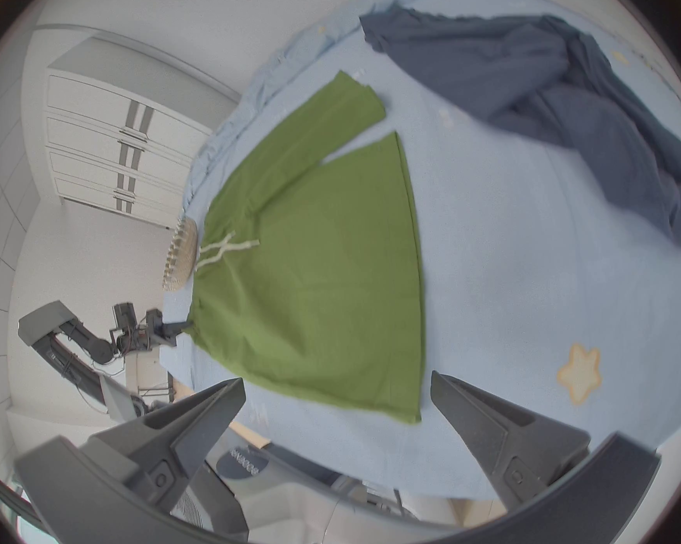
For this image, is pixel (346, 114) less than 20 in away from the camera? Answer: yes
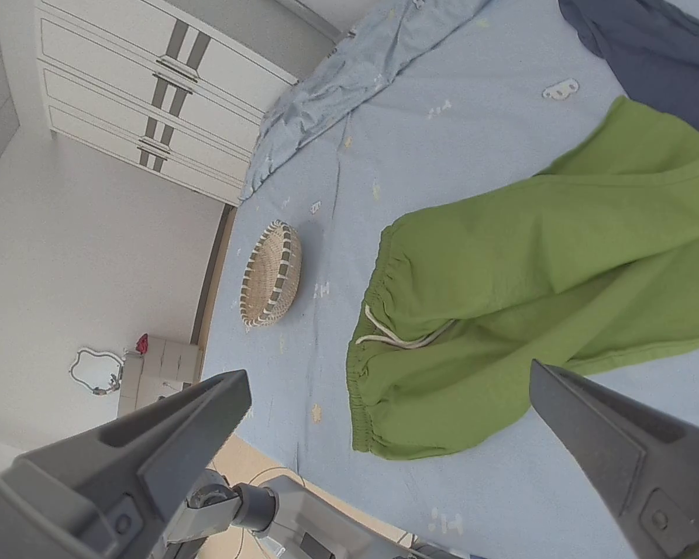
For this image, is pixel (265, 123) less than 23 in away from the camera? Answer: no
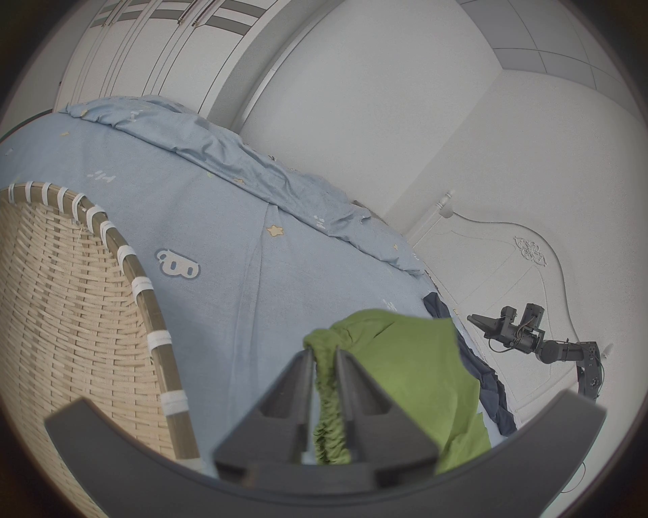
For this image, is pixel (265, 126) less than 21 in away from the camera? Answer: no
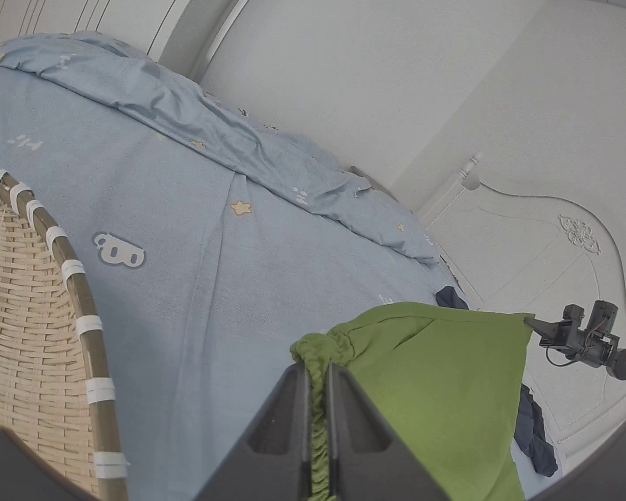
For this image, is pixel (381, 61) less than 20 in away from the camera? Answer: no
